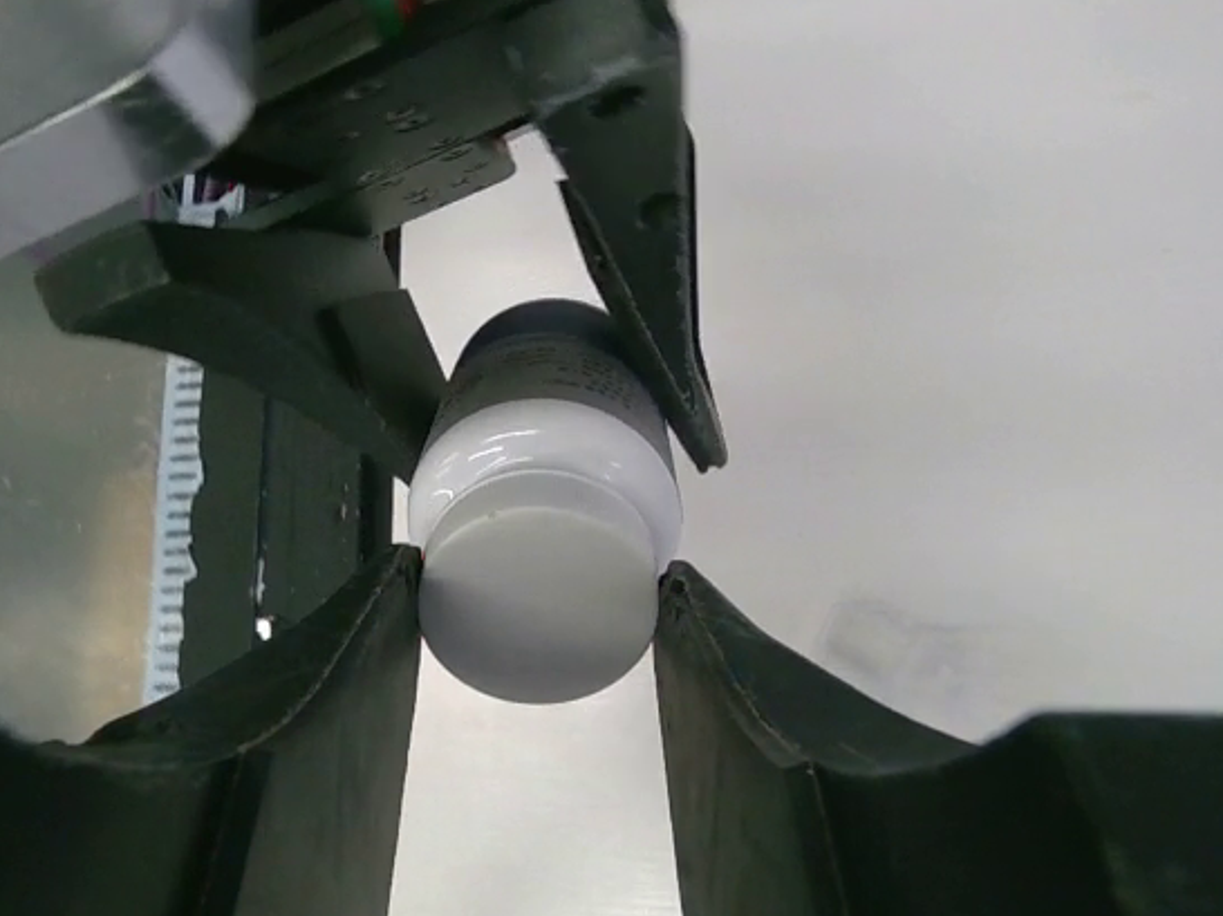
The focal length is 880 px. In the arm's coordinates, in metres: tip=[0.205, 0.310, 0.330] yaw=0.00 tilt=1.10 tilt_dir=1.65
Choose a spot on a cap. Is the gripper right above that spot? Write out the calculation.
Cap: at (538, 583)
Going straight down, the gripper lands at: (538, 575)
Gap right in the image ≈ 0.002 m
Gap up in the image ≈ -0.003 m
Image right, in the arm's axes = (cos(yaw), sin(yaw)) = (cos(0.00), sin(0.00)) = (1.000, 0.000)
Image up, in the arm's axes = (-sin(yaw), cos(yaw)) = (0.000, 1.000)
Move = gap right × image right + gap up × image up = 0.002 × (1.000, 0.000) + (-0.003) × (0.000, 1.000) = (0.002, -0.003) m
Target = tip + move = (0.205, 0.310) + (0.002, -0.003) = (0.207, 0.307) m
Distance to move = √(0.002² + (-0.003)²) = 0.004 m
Lined up (within 0.02 m)? 0.004 < 0.02, so yes
